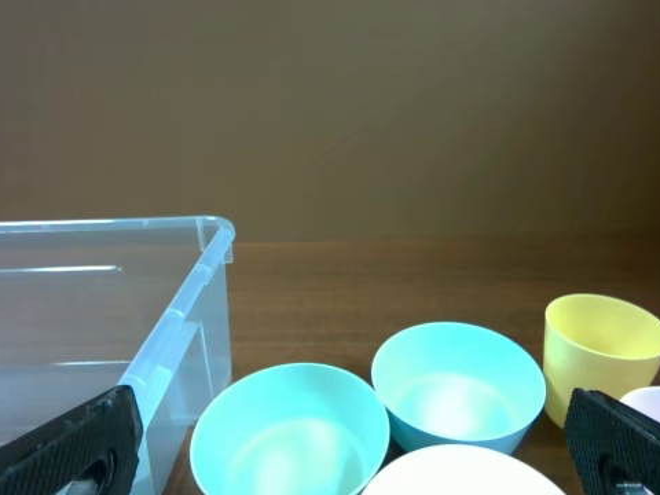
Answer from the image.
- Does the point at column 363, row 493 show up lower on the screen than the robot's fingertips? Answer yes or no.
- Yes.
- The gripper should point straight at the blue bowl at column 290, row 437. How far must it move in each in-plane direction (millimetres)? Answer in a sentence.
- Relative to where the gripper currently aims, the blue bowl at column 290, row 437 lies 54 millimeters to the left and 185 millimeters down.
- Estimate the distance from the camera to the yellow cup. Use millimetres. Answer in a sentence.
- In this image, the depth of the yellow cup is roughly 338 millimeters.
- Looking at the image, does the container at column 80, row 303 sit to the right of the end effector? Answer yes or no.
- no
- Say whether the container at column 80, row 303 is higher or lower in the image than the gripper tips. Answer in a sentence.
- The container at column 80, row 303 is higher in the image.
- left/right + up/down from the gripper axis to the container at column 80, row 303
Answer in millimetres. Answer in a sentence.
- The sideways and vertical offset from the gripper's axis to the container at column 80, row 303 is 235 millimeters to the left and 123 millimeters down.
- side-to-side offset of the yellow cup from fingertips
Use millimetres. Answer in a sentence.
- In the left-right direction, the yellow cup is displaced from the claw by 184 millimeters to the right.
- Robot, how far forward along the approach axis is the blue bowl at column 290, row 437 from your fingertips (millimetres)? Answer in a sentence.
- The approach-axis offset between the TCP and the blue bowl at column 290, row 437 is 160 millimeters.
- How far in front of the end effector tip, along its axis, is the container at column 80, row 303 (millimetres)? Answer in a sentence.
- In the pointing direction, the distance still to close between the jaws and the container at column 80, row 303 is 238 millimeters.
